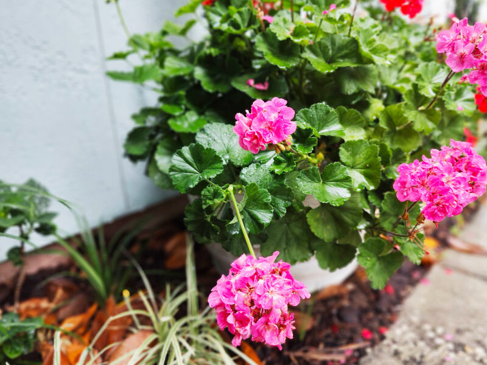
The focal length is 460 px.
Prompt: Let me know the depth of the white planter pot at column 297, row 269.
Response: 0.73 m.

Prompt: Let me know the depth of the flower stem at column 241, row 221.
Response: 0.50 m.

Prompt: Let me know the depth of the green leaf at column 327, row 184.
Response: 0.55 m.

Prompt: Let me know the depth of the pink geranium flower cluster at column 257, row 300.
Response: 0.44 m.

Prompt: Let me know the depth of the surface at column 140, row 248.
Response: 0.95 m.

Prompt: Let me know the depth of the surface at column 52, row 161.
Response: 0.85 m.

